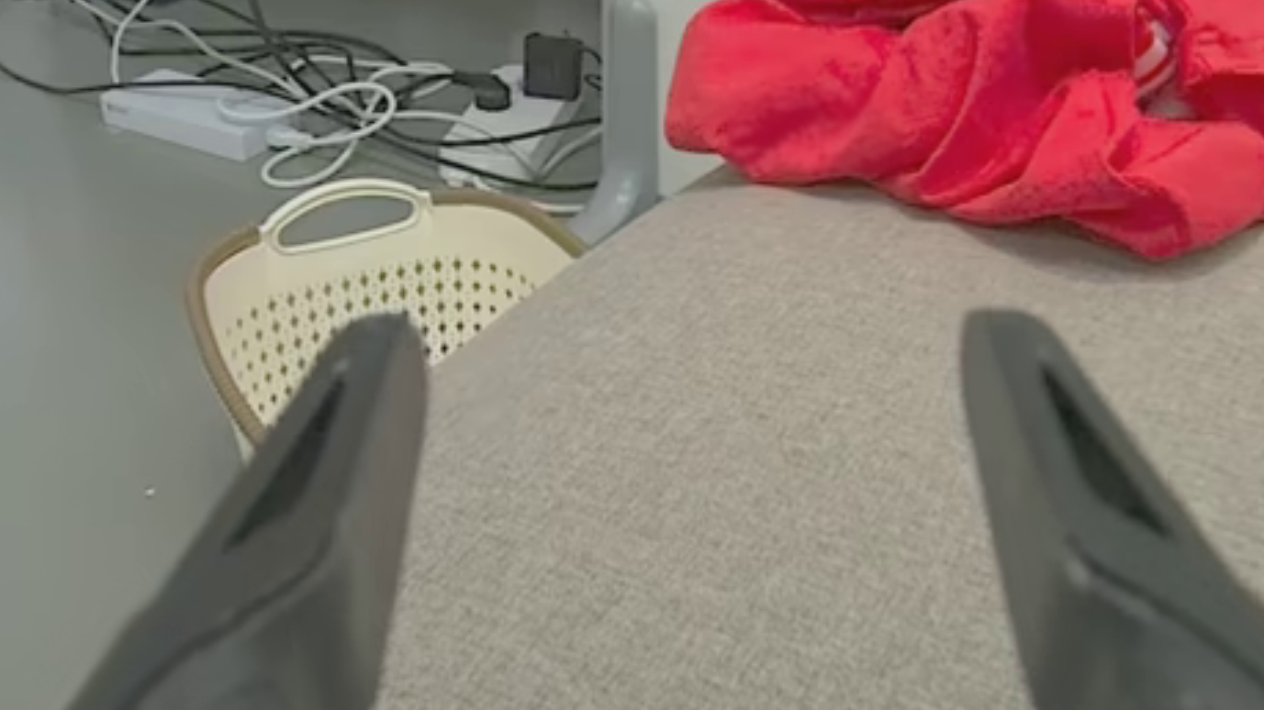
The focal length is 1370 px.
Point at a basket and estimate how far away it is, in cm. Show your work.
Location: (439, 268)
Edge pixels: (201, 354), (523, 204)
Size in pixels = √((523 − 201)² + (354 − 204)²) = 355 px
Physical size ≈ 23.2 cm
Depth = focal length × physical size / size in pixels = 1370 × 23.2 / 355 = 89.5 cm
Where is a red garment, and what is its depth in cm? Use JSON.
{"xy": [1050, 61], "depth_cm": 43.6}
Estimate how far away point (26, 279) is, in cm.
117.4
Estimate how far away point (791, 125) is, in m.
0.484
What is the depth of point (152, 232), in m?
1.238
